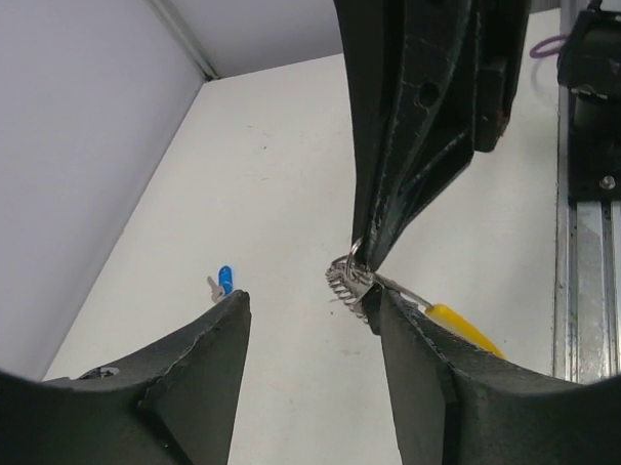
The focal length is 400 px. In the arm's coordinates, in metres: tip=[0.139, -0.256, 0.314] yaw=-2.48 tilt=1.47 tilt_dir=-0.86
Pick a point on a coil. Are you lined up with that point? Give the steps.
Coil: at (346, 280)
Going straight down, the gripper lands at: (440, 428)
Error right in the image ≈ -0.002 m
Error up in the image ≈ 0.031 m
Image right, in the arm's axes = (cos(yaw), sin(yaw)) = (cos(-2.48), sin(-2.48)) = (-0.789, -0.614)
Image up, in the arm's axes = (-sin(yaw), cos(yaw)) = (0.614, -0.789)
Move = error right * image right + error up * image up = -0.002 * (-0.789, -0.614) + 0.031 * (0.614, -0.789) = (0.021, -0.023) m
New position = tip + move = (0.139, -0.256) + (0.021, -0.023) = (0.160, -0.279) m
Length of the move = sqrt(0.021^2 + (-0.023)^2) = 0.031 m
Lined up (within 0.02 m)? 0.031 >= 0.02, so no
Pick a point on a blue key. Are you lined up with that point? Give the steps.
Blue key: at (224, 279)
Going straight down, the gripper lands at: (440, 428)
Error right in the image ≈ -0.267 m
Error up in the image ≈ 0.212 m
Image right, in the arm's axes = (cos(yaw), sin(yaw)) = (cos(-2.48), sin(-2.48)) = (-0.789, -0.614)
Image up, in the arm's axes = (-sin(yaw), cos(yaw)) = (0.614, -0.789)
Move = error right * image right + error up * image up = -0.267 * (-0.789, -0.614) + 0.212 * (0.614, -0.789) = (0.341, -0.003) m
New position = tip + move = (0.139, -0.256) + (0.341, -0.003) = (0.480, -0.259) m
Length of the move = sqrt(0.341^2 + (-0.003)^2) = 0.341 m
Lined up (within 0.02 m)? 0.341 >= 0.02, so no
